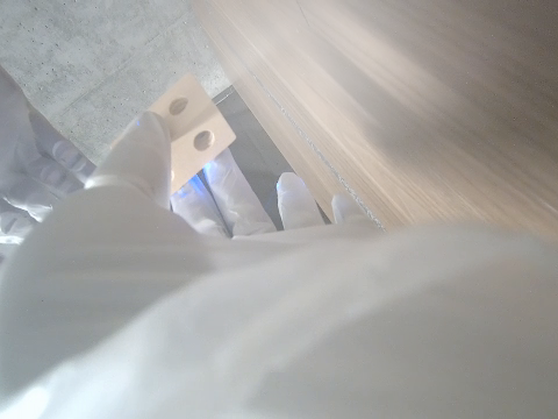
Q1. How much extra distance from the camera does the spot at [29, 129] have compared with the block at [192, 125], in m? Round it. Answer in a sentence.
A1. The depth gap between the block at [192, 125] and the farther spot at [29, 129] is 0.04 m.

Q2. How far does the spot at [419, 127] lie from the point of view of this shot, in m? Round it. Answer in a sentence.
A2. As far as I can tell, the spot at [419, 127] is 0.17 m from the camera.

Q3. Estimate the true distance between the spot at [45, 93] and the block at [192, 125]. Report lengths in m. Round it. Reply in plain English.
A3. Straight-line distance, the spot at [45, 93] to the block at [192, 125]: 0.80 m.

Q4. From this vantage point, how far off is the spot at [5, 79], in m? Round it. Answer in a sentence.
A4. From the viewpoint of this photo, the spot at [5, 79] is 0.15 m away.

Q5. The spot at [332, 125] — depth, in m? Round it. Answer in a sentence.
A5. The spot at [332, 125] is at a depth of 0.28 m.

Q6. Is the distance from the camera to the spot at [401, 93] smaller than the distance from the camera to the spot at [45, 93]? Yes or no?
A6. yes

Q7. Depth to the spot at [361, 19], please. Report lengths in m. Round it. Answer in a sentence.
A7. The spot at [361, 19] has a depth from the camera of 0.16 m.

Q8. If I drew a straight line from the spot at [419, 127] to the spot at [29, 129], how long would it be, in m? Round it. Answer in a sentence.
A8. A string stretched from the spot at [419, 127] to the spot at [29, 129] would measure 0.26 m.

